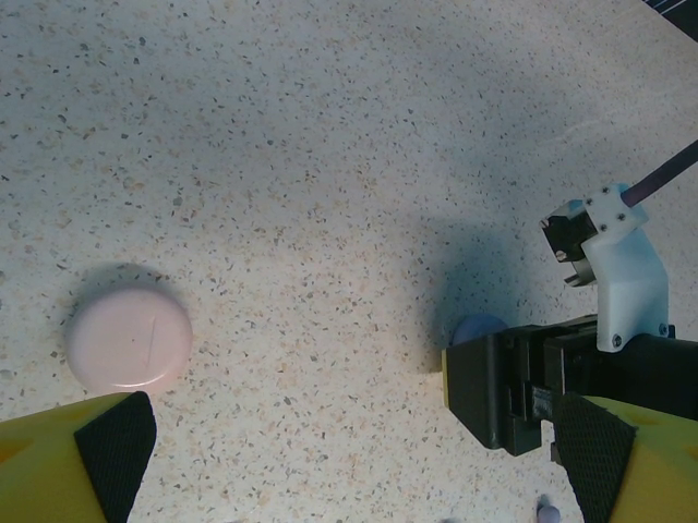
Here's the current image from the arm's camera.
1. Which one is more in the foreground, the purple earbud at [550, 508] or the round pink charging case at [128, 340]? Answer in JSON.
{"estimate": "round pink charging case"}
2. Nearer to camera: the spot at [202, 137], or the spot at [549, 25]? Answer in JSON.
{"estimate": "spot at [202, 137]"}
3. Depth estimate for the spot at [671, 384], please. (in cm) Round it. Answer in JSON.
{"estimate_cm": 17}
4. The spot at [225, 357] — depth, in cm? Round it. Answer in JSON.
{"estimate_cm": 21}
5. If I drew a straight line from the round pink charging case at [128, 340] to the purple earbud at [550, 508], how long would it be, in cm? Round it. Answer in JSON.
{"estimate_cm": 31}
